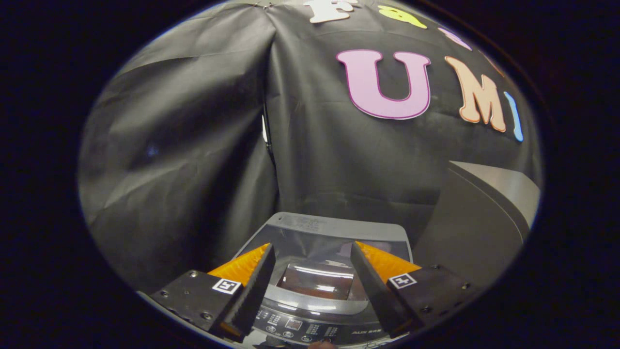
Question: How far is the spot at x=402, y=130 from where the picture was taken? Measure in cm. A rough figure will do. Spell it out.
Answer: Thirty-nine centimetres

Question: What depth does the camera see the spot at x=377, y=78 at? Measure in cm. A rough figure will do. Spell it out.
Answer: Thirty-four centimetres

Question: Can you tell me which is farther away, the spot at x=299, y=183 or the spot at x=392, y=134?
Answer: The spot at x=299, y=183

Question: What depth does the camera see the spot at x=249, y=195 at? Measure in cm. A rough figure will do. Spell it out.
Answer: Forty-seven centimetres

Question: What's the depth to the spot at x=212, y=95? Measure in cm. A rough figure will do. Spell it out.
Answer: Twenty-nine centimetres

